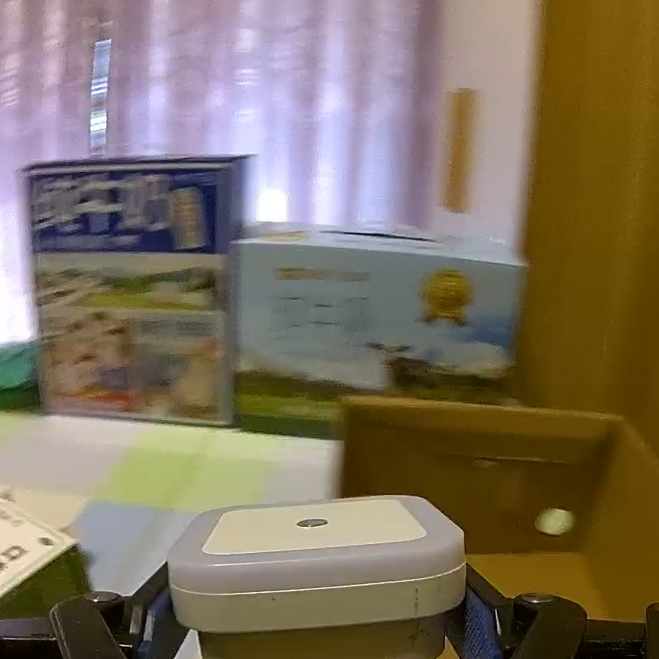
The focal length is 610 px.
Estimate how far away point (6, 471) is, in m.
0.529
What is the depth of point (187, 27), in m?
1.238
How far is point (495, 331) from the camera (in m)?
0.549
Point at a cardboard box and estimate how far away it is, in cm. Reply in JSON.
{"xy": [338, 313], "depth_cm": 56.0}
